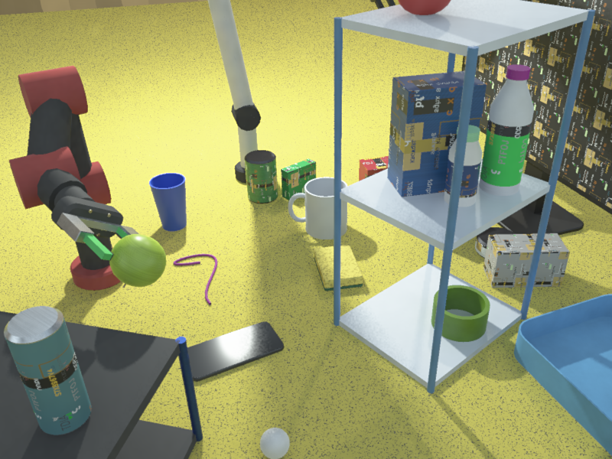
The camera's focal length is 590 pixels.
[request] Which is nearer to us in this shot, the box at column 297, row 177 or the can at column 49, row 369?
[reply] can
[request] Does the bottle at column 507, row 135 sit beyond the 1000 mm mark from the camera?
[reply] nope
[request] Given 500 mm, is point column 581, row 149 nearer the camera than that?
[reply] nope
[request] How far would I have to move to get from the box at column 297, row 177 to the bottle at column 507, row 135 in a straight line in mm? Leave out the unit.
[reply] 652
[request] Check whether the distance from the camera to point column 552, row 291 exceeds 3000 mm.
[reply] nope
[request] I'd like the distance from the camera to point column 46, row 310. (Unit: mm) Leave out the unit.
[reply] 569
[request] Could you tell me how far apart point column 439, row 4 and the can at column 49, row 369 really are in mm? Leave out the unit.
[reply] 602
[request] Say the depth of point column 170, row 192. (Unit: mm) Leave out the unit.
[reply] 1234
